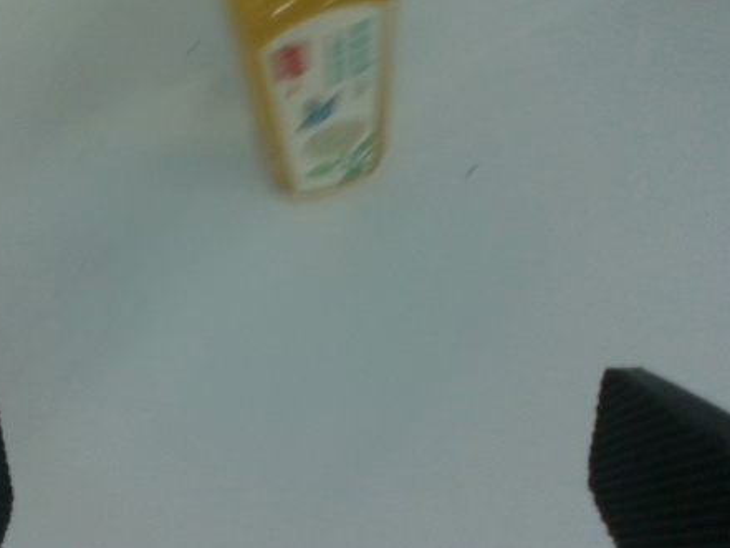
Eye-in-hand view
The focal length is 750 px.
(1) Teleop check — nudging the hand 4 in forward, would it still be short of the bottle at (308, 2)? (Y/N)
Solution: Y
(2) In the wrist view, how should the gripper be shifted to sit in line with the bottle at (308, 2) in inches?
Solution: right: 0 in, up: 2 in
